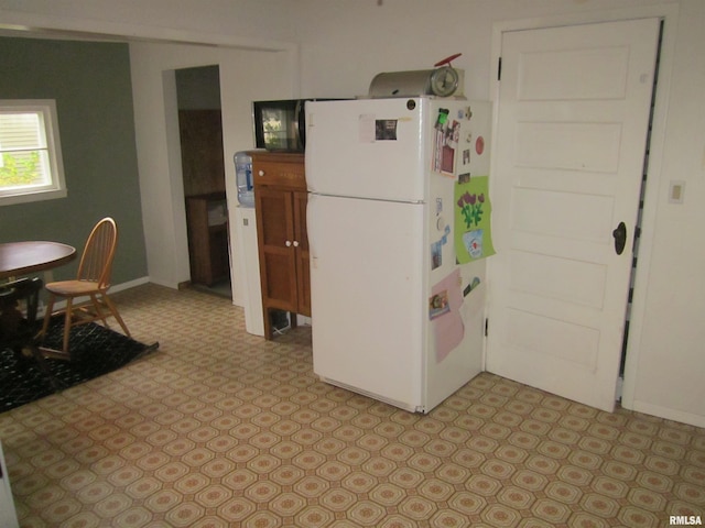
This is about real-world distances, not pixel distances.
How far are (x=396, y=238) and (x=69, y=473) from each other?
1.97 meters

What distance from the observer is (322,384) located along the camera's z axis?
11.6 feet

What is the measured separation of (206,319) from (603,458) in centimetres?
319

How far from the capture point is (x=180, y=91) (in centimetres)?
542

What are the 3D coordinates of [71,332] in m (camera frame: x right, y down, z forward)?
(-2.22, 0.54, 4.46)

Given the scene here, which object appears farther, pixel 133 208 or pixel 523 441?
pixel 133 208

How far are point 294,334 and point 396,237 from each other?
1757 mm

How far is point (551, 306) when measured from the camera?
329cm

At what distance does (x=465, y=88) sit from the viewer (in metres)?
3.42

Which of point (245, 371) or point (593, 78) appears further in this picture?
point (245, 371)

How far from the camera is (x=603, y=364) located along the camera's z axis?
3127 mm

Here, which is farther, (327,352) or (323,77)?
(323,77)

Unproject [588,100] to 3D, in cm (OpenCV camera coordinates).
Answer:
(123, -85, 293)

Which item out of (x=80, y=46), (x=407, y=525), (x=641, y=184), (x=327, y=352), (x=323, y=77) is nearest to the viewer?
(x=407, y=525)

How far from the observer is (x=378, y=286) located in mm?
3076

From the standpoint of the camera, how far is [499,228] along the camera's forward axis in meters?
3.41

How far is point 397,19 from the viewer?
3602mm

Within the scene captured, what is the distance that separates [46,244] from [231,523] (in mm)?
2605

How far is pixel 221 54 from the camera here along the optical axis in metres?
4.54

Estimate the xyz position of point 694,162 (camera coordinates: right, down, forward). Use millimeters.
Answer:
(1650, -492, 2721)

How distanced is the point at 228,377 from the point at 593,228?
7.83 ft

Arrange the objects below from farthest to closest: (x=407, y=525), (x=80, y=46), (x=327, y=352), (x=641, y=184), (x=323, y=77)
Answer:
1. (x=80, y=46)
2. (x=323, y=77)
3. (x=327, y=352)
4. (x=641, y=184)
5. (x=407, y=525)

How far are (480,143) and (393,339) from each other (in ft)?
4.02
